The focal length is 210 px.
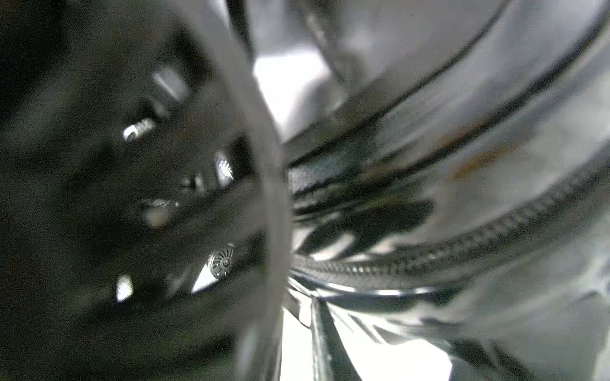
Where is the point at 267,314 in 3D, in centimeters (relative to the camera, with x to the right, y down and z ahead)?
(-1.1, 4.4, 7.7)

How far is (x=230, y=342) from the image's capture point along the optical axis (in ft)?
0.21

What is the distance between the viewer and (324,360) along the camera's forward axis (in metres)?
0.06

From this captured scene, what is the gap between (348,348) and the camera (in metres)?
0.07

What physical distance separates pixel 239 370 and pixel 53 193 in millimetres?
64

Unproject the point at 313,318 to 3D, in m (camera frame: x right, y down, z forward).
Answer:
(0.006, 0.044, 0.076)

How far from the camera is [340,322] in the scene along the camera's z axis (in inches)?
2.92

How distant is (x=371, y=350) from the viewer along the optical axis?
0.15m

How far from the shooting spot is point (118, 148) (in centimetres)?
5.8

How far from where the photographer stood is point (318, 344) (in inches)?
2.64

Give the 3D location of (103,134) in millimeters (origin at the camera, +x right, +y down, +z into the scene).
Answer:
(-51, -12, 56)

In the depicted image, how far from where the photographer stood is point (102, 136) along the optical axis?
5.6 centimetres

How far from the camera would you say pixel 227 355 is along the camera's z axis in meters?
0.06
